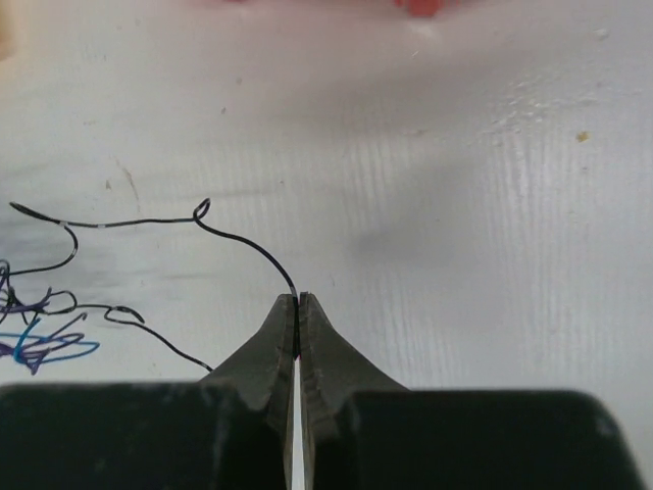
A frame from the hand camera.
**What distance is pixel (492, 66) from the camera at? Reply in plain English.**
Roughly 19.3 cm.

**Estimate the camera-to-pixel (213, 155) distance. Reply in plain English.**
Maybe 23.3 cm.

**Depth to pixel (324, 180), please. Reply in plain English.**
About 22.0 cm.

